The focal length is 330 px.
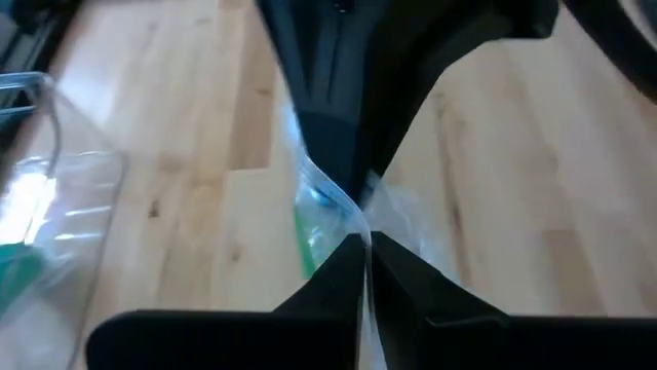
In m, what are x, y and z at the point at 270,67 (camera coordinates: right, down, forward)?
(-0.072, -0.144, 0.397)

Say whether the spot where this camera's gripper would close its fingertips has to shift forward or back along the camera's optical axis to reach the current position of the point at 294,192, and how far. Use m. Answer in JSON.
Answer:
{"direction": "forward", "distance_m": 0.212}

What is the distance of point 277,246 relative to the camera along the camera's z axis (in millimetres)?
301

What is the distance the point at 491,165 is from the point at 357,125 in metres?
0.258

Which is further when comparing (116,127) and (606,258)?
(116,127)

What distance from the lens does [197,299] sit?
289 mm

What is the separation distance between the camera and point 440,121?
1.107 ft

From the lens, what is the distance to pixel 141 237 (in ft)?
1.052

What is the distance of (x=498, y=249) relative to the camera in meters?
0.278

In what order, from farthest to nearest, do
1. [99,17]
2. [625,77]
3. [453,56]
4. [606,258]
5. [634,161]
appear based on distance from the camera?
[99,17], [625,77], [634,161], [606,258], [453,56]

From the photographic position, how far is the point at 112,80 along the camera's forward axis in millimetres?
420

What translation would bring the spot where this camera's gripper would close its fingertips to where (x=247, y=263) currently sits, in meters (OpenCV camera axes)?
(-0.084, 0.049, 0.188)

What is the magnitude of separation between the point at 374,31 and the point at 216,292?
0.271m

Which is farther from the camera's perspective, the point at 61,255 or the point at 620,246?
the point at 61,255

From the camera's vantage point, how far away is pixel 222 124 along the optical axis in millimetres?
368

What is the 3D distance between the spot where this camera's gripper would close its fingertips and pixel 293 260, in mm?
195

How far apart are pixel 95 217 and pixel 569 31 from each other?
1.801ft

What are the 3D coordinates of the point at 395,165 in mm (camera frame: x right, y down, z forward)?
(63, -21, 322)

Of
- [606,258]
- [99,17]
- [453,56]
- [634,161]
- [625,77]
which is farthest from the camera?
[99,17]

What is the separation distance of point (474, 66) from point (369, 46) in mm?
334

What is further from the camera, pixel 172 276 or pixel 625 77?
pixel 625 77

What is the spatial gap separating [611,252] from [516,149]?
0.370ft

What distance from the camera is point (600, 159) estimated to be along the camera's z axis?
301 mm

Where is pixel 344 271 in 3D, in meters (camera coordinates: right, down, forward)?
(0.003, 0.019, 0.074)

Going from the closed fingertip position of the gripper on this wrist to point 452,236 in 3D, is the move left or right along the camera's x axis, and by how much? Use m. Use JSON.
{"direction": "right", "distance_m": 0.095}

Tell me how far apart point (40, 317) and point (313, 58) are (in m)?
0.358

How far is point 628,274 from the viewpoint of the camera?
0.259m
